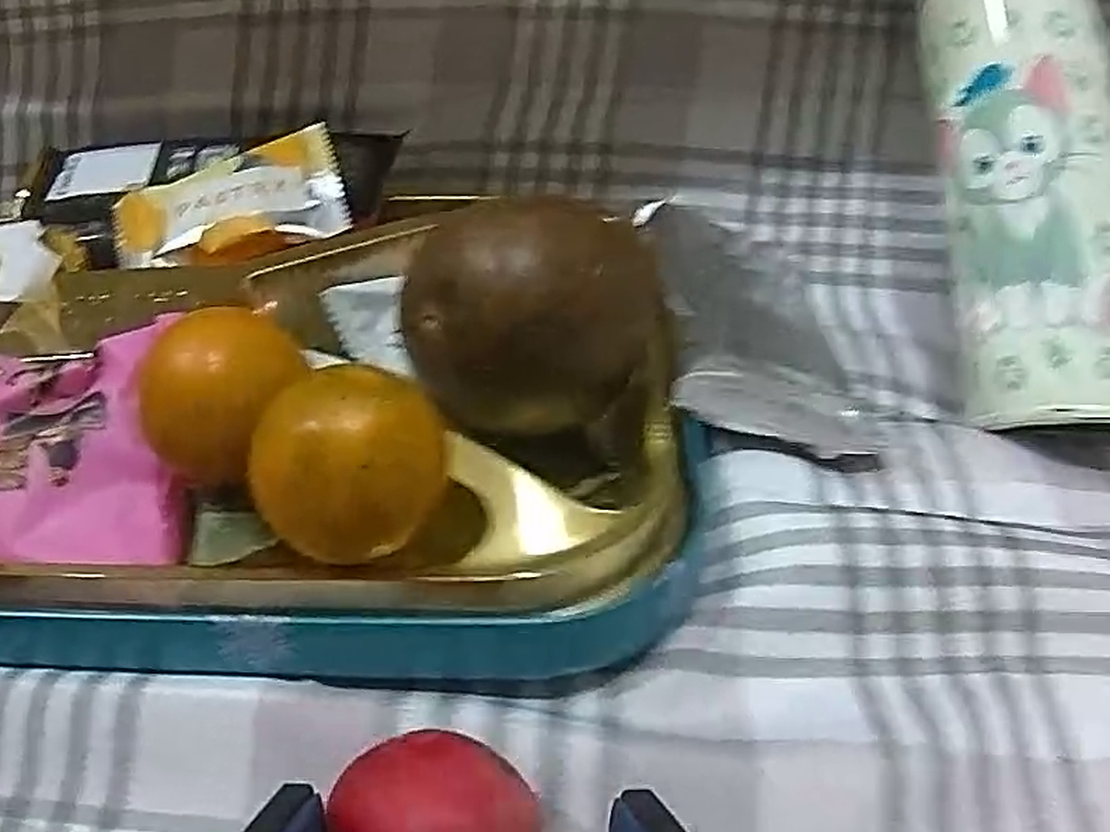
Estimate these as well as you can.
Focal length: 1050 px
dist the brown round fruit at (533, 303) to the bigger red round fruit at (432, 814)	135 millimetres
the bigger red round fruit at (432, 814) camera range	130 millimetres
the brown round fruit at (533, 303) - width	62 millimetres
